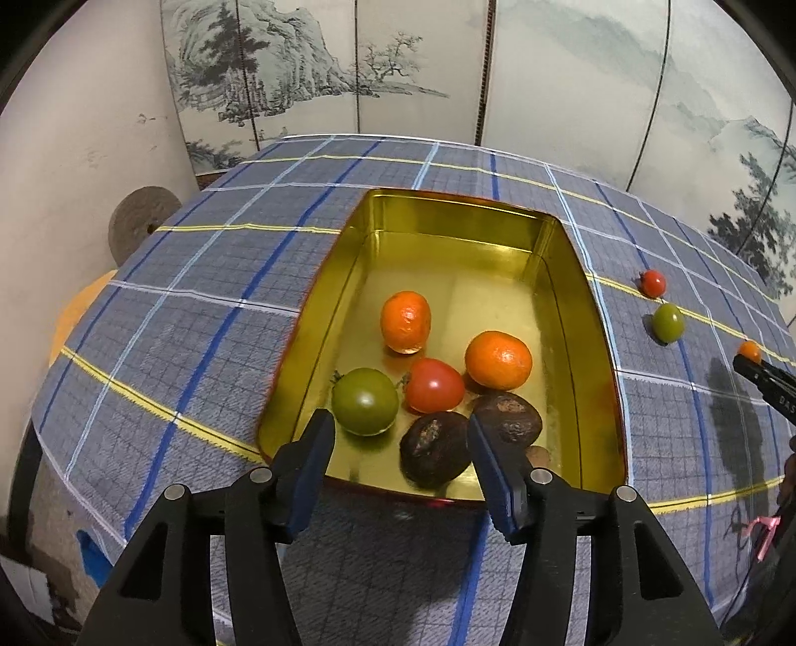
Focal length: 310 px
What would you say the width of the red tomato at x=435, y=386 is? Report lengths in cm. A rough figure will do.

3

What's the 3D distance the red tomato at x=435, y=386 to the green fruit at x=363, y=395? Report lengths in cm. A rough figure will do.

4

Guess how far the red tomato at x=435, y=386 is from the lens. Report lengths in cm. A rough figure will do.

16

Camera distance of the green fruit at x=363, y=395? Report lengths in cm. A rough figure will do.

15

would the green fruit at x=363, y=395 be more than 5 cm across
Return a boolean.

false

